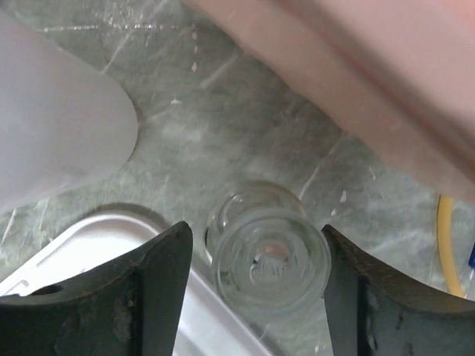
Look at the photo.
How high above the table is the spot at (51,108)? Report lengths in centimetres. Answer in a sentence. Measured up from the table, the spot at (51,108) is at 9.2 cm.
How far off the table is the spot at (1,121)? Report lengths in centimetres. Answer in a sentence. Measured up from the table, the spot at (1,121) is at 10.5 cm.
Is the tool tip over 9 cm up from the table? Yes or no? No
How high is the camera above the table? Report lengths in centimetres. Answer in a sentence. The lens's height over the table is 19.0 cm.
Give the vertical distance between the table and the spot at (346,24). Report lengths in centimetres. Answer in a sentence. Relative to the table, the height of the spot at (346,24) is 14.4 cm.
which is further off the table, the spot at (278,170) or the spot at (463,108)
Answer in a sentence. The one that's higher is the spot at (463,108).
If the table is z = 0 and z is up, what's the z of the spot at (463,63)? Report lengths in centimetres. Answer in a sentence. Relative to the table, the height of the spot at (463,63) is 14.6 cm.
